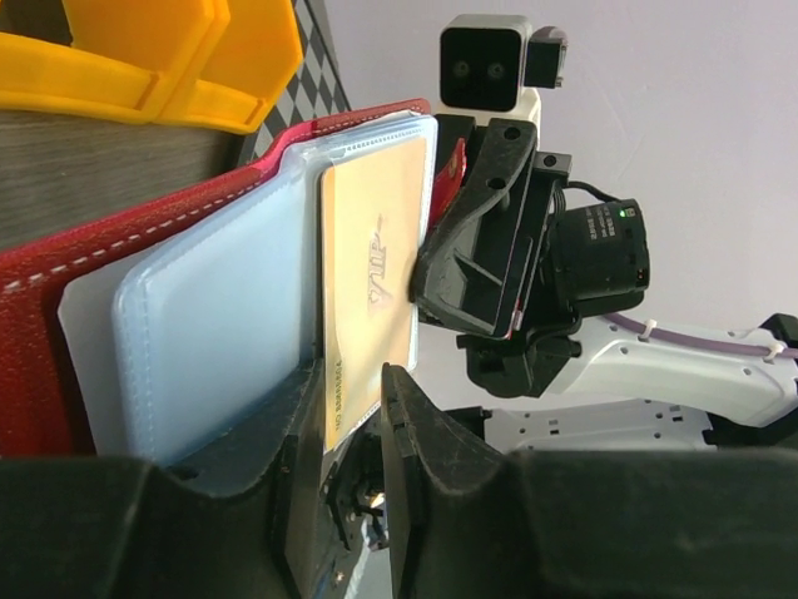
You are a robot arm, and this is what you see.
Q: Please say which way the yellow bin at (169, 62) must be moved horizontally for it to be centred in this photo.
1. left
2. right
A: 2. right
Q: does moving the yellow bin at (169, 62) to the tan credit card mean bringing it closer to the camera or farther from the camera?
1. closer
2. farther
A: 1. closer
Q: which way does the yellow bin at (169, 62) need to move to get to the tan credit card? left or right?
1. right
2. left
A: 1. right
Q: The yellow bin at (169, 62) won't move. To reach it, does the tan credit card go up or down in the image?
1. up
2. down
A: 1. up
